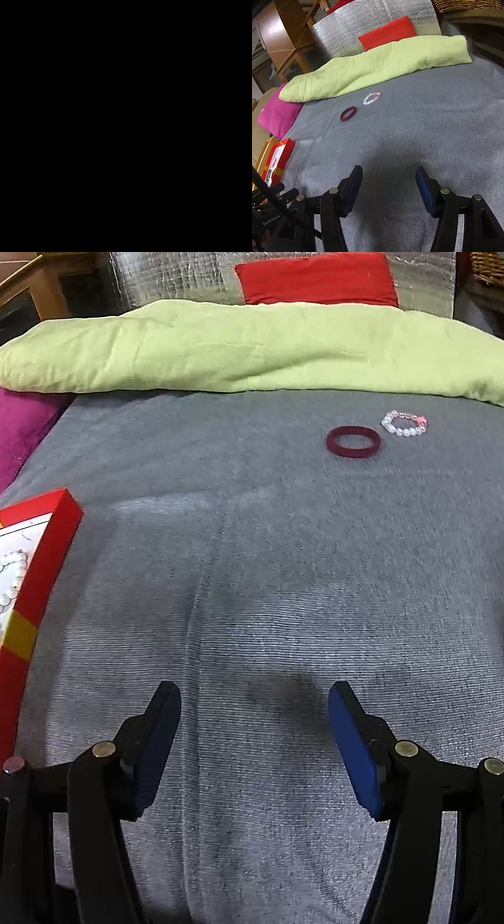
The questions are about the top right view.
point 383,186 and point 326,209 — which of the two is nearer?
point 326,209

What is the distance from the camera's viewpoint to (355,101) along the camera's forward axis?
350 mm

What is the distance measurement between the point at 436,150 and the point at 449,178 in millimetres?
44

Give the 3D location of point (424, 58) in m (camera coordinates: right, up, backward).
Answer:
(0.137, 0.213, -0.306)

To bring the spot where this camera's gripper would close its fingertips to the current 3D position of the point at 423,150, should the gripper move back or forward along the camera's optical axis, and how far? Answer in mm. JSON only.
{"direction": "forward", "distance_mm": 29}

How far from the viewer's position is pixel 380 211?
118 millimetres

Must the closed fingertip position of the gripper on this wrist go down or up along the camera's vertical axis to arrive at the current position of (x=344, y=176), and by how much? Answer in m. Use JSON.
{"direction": "down", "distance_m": 0.033}

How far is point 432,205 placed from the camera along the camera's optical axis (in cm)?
6.1

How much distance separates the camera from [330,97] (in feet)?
1.549

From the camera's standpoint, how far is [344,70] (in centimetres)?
40.7

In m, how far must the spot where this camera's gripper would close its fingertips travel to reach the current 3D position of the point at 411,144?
0.062

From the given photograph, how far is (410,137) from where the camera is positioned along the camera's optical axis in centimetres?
17.9

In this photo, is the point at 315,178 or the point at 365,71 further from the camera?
the point at 365,71

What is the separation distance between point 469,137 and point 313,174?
0.966 feet

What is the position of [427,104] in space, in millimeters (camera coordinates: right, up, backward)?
(96, 43, -217)

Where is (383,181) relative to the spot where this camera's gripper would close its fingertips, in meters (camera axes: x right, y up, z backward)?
(-0.006, -0.026, -0.021)

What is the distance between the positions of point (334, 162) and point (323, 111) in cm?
27.2

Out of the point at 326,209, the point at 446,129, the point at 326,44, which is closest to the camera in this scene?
the point at 326,209

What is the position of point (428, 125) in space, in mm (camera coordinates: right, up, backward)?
(81, 2, -182)

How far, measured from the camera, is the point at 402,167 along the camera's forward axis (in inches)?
5.86

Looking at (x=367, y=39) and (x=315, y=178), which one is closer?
(x=315, y=178)

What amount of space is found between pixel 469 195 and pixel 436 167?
0.058m

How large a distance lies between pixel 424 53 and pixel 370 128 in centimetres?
29.0

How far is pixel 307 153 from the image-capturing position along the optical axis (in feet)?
0.909

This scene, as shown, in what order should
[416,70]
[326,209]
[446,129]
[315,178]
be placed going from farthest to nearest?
1. [416,70]
2. [315,178]
3. [446,129]
4. [326,209]

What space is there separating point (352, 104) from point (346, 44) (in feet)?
2.694

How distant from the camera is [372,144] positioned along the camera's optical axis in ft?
0.655
